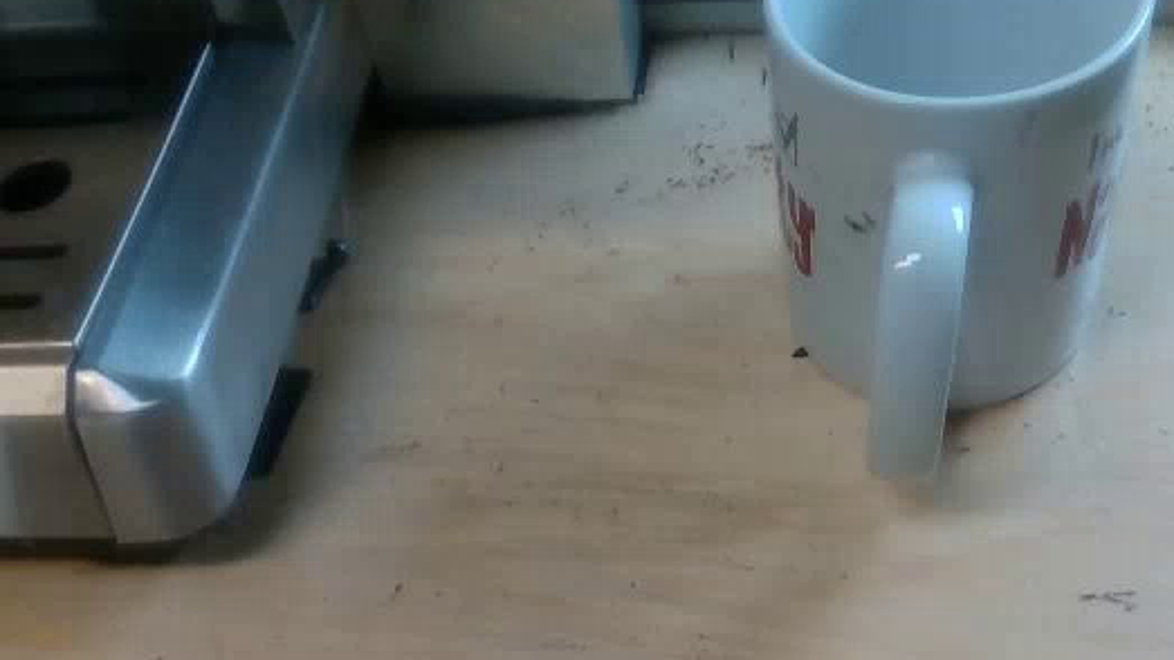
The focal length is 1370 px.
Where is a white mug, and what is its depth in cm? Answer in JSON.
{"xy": [955, 160], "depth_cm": 27.5}
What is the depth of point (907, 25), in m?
0.334
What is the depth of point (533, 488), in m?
0.337
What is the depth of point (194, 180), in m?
0.332
